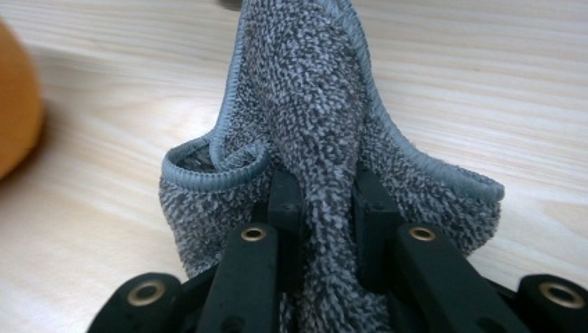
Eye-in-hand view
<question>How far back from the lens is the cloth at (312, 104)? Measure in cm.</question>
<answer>8.8 cm.</answer>
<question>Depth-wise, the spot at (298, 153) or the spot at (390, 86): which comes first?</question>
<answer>The spot at (298, 153).</answer>
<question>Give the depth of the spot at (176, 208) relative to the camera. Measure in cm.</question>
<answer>8.5 cm.</answer>
